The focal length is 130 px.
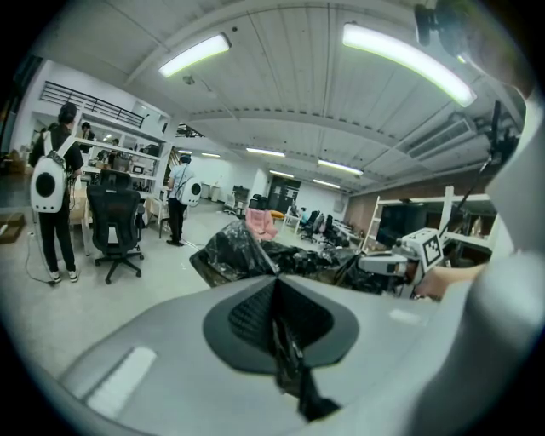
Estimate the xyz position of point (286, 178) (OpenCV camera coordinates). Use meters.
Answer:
(0.513, -1.445, 5.084)

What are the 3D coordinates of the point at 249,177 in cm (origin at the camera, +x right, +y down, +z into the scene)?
(-92.7, -141.4, 482.4)

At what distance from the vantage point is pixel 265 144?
404.0 centimetres

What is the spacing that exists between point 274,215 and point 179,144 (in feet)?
18.191

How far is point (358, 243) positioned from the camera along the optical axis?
4.207m

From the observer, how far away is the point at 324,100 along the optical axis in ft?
5.047

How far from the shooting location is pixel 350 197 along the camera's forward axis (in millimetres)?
4830

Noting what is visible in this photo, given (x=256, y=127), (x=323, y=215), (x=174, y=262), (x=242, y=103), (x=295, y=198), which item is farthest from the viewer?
(x=295, y=198)

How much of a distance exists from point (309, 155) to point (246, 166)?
7.865 feet

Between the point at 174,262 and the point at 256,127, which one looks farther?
the point at 256,127

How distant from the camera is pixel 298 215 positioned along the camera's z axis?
4668mm

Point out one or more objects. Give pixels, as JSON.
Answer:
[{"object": "bag", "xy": [243, 249]}]

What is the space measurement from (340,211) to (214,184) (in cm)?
539.5

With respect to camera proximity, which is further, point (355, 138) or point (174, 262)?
point (355, 138)

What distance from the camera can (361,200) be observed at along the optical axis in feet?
15.609

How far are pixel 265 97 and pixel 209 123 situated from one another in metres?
2.372

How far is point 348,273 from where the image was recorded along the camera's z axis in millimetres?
217

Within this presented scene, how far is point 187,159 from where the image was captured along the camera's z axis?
178.5 cm
